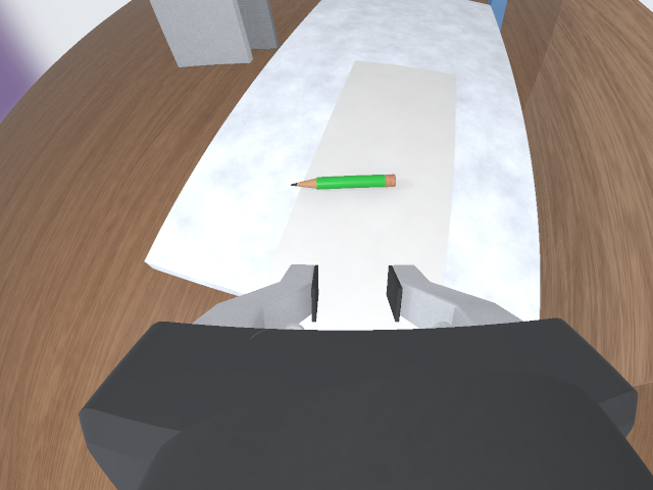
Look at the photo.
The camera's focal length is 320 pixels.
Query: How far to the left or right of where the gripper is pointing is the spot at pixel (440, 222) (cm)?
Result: Close to 12.7 cm to the right.
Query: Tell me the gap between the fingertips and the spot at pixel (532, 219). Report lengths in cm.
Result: roughly 36.8 cm
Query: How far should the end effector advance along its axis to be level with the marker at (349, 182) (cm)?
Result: 29.6 cm more.
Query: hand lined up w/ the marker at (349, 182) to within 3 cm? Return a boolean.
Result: True
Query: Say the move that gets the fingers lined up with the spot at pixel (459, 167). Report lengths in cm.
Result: 17.4 cm to the right and 2.8 cm up, roughly.
